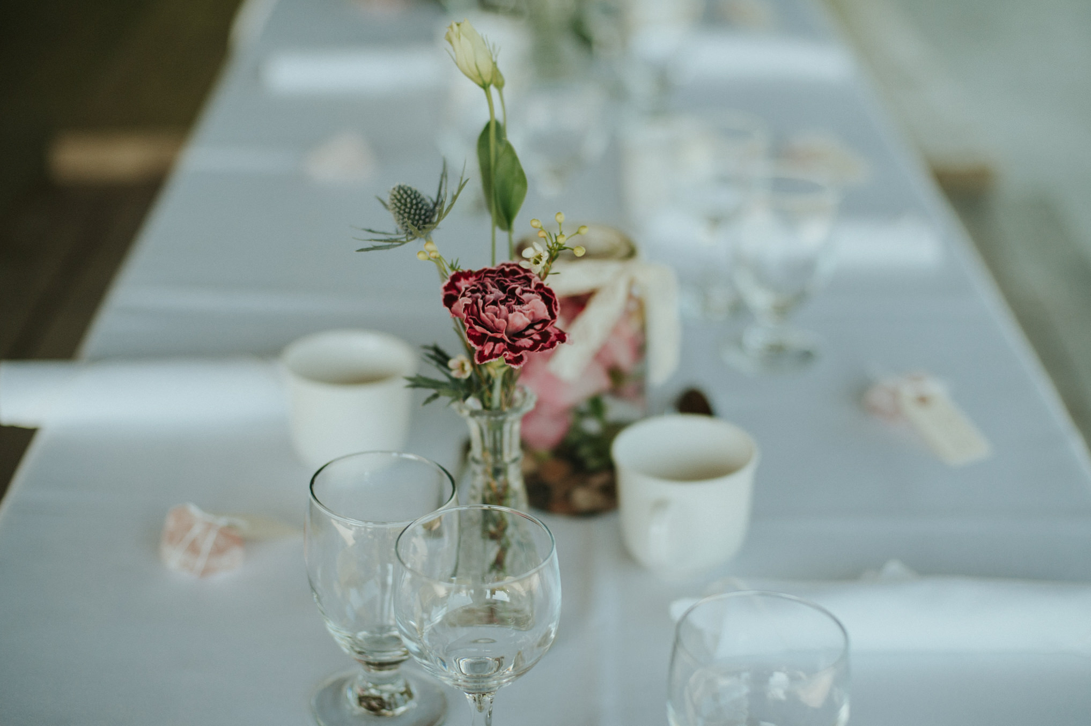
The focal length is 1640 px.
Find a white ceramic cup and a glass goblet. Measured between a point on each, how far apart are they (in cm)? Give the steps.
White ceramic cup: at (684, 490), depth ~ 89.6 cm
Glass goblet: at (716, 203), depth ~ 130.0 cm
Gap across the image ~ 20.6 cm
Depth gap = 130.0 - 89.6 = 40.4 cm
Straight-line distance = sqrt(gap across the image**2 + depth gap**2) = sqrt(20.6**2 + 40.4**2) = 45.3 cm
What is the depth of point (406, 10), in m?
1.903
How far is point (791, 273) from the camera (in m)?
1.121
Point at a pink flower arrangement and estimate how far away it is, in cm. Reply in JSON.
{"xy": [583, 387], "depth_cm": 94.6}
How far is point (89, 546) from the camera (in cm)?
93.5
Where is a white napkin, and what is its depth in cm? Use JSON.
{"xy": [356, 71], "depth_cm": 165.4}
